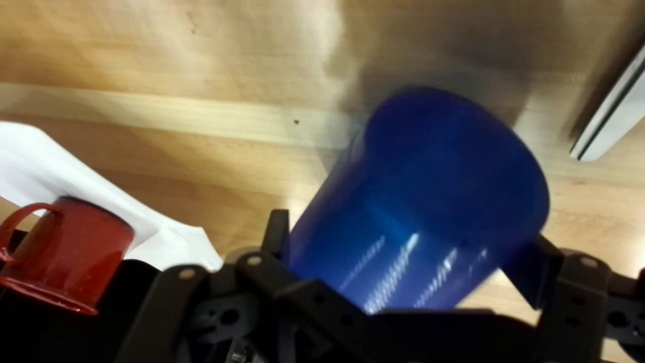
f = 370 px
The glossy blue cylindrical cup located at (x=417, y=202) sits 111 mm from the camera.
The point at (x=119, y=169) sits 264 mm from the camera.
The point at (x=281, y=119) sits 172 mm from the camera.
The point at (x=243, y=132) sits 188 mm from the camera.
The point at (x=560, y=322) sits 82 mm from the camera.
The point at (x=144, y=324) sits 86 mm from the camera.
